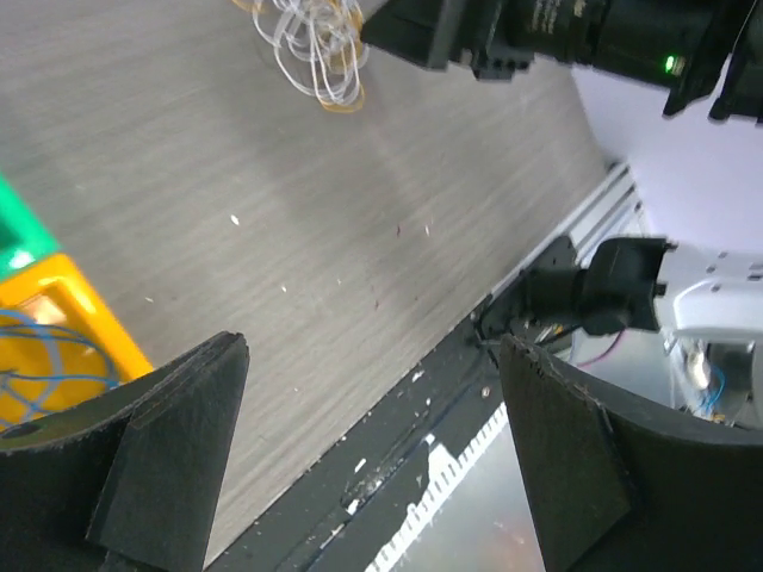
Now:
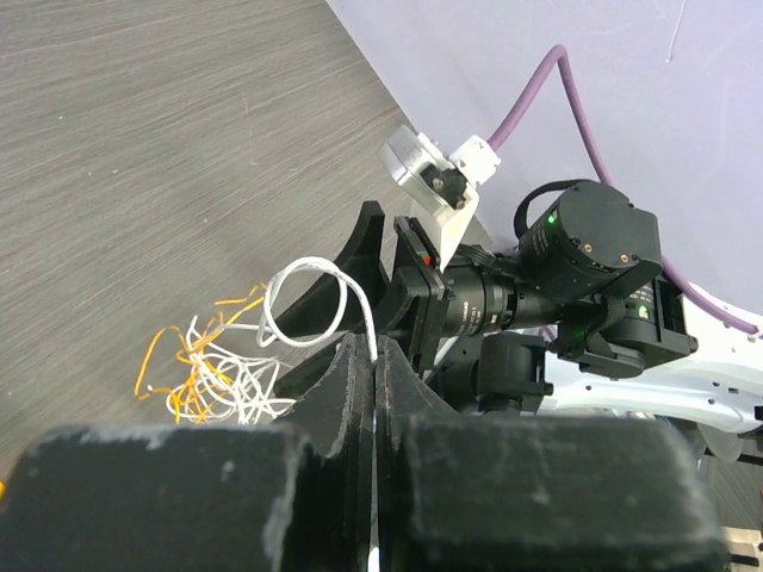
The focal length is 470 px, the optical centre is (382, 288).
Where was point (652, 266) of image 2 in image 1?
moved
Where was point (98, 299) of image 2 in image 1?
[186, 99]
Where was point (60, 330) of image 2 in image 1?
[140, 125]
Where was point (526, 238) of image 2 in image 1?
moved
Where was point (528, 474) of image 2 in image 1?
on the gripper
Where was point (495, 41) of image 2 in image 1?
out of view
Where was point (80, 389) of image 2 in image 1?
[158, 202]
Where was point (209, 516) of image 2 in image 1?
on the gripper
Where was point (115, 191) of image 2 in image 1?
out of view
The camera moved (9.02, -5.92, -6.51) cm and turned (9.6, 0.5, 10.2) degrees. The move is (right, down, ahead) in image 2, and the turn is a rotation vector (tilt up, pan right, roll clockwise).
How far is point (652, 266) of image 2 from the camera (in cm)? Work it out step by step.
Match in image 1: it moved, so can't triangulate
Depth by eye ~ 25.9 cm
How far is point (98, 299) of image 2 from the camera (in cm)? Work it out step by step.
Match in image 1: (186, 99)
Lens distortion: small
With the camera's turn undone = (186, 99) rotated by (-9.6, -0.5, -10.2) degrees = (168, 220)
Parallax in y = 220 - 299 = -79 px
Pixels from centre = 220 - 288 = -68 px
Depth = (focal length * move down - pixels from centre * move ahead) / parallax = (470 * (-5.92) - (-68) * (-6.51)) / (-79) = (-2782.4 - 442.68) / (-79) = -3225.08 / (-79) = 40.8 cm
